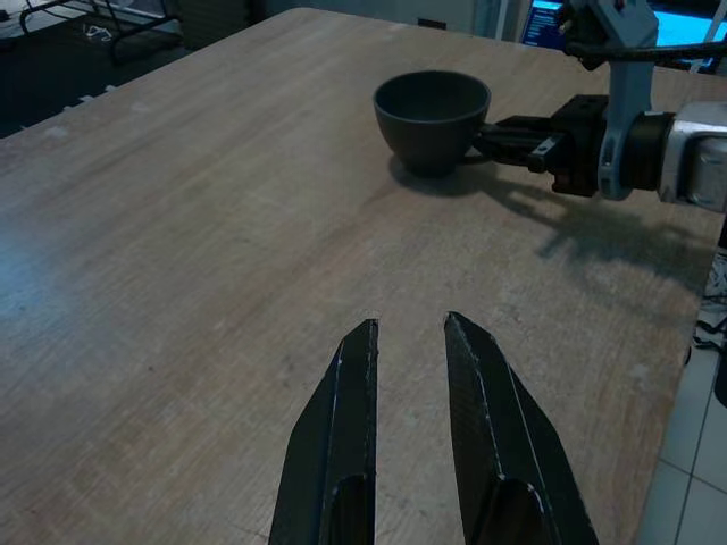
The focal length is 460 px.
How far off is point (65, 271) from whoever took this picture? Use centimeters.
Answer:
Estimated at 35.7 cm.
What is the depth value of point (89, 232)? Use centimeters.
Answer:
39.2 cm, roughly.
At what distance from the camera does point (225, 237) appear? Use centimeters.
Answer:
I'd say 37.4 cm.
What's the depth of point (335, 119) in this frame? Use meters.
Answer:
It's about 0.509 m away.
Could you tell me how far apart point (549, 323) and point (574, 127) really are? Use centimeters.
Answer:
They're about 13.2 cm apart.
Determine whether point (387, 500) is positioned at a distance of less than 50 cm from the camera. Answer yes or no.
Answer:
Yes.
